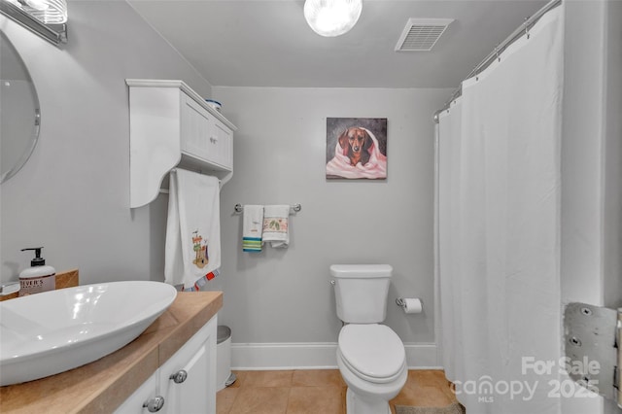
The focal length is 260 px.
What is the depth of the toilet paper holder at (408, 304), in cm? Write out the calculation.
Opposite edges: (395, 300), (422, 304)
True size ≈ 20.2 cm
Size in the image = √((422 - 395)² + (304 - 300)²) = 27 px
Depth = focal length × true size / size in the image = 260 × 20.2 / 27 = 194.5 cm
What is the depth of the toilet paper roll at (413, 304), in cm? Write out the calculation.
Opposite edges: (402, 305), (422, 305)
True size ≈ 14.4 cm
Size in the image = 422 - 402 = 20 px
Depth = focal length × true size / size in the image = 260 × 14.4 / 20 = 187.2 cm
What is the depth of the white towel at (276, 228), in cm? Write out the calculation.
Opposite edges: (277, 204), (275, 247)
True size ≈ 30.5 cm
Size in the image = √((277 - 275)² + (247 - 204)²) = 43 px
Depth = focal length × true size / size in the image = 260 × 30.5 / 43 = 184.4 cm
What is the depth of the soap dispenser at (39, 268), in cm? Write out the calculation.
Opposite edges: (36, 247), (36, 293)
True size ≈ 13.2 cm
Size in the image = 293 - 247 = 46 px
Depth = focal length × true size / size in the image = 260 × 13.2 / 46 = 74.6 cm
